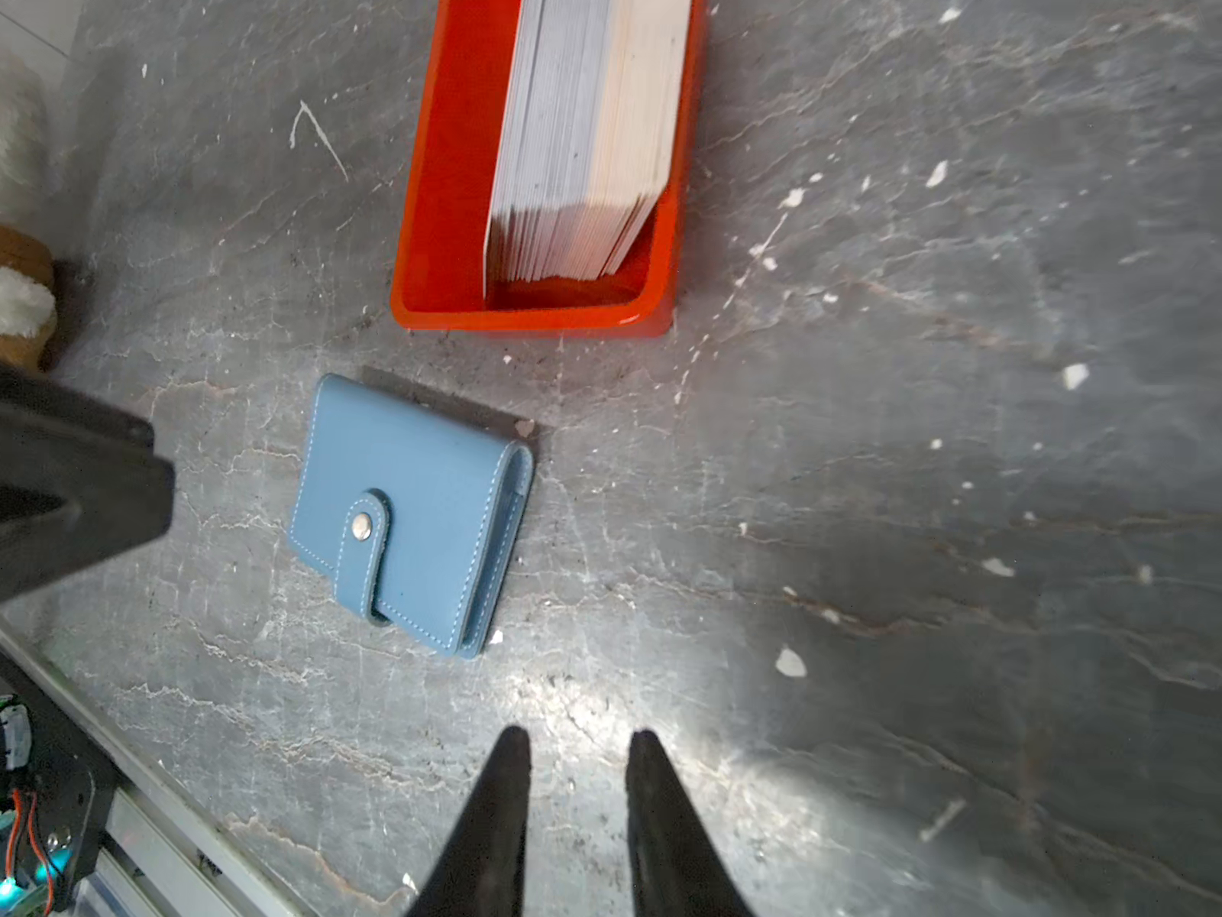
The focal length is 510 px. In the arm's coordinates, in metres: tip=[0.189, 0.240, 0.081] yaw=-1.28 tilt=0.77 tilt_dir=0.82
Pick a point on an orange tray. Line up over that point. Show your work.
Orange tray: pixel (445, 240)
Where the gripper would land: (676, 675)
Gap right in the image ≈ -0.071 m
Gap up in the image ≈ 0.138 m
Image right, in the arm's axes = (cos(yaw), sin(yaw)) = (cos(-1.28), sin(-1.28)) = (0.287, -0.958)
Image up, in the arm's axes = (-sin(yaw), cos(yaw)) = (0.958, 0.287)
Move = gap right * image right + gap up * image up = -0.071 * (0.287, -0.958) + 0.138 * (0.958, 0.287) = (0.112, 0.108) m
Target = tip + move = (0.189, 0.240) + (0.112, 0.108) = (0.301, 0.348) m
Length of the move = sqrt(0.112^2 + 0.108^2) = 0.156 m
Lined up before moving (within 0.02 m)? 0.156 >= 0.02, so no
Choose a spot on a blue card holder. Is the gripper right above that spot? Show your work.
Blue card holder: pixel (415, 488)
Where the gripper would land: (676, 675)
Gap right in the image ≈ -0.092 m
Gap up in the image ≈ 0.057 m
Image right, in the arm's axes = (cos(yaw), sin(yaw)) = (cos(-1.28), sin(-1.28)) = (0.287, -0.958)
Image up, in the arm's axes = (-sin(yaw), cos(yaw)) = (0.958, 0.287)
Move = gap right * image right + gap up * image up = -0.092 * (0.287, -0.958) + 0.057 * (0.958, 0.287) = (0.028, 0.104) m
Target = tip + move = (0.189, 0.240) + (0.028, 0.104) = (0.217, 0.344) m
Length of the move = sqrt(0.028^2 + 0.104^2) = 0.108 m
Lined up (within 0.02 m)? 0.108 >= 0.02, so no
